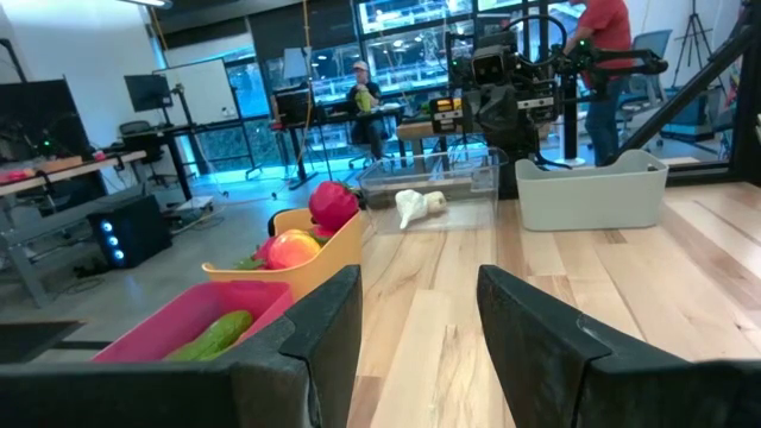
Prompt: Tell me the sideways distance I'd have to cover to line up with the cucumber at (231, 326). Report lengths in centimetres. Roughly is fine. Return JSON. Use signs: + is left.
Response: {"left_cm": 16}

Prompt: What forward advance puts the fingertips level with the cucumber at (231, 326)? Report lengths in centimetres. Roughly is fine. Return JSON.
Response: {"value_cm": 23}

